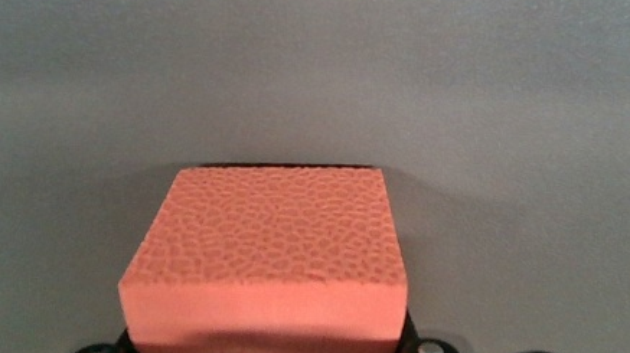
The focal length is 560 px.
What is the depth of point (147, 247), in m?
0.129
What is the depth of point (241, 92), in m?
0.171
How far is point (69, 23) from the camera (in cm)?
16.8
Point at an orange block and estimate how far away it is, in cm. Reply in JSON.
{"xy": [264, 281], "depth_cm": 11.6}
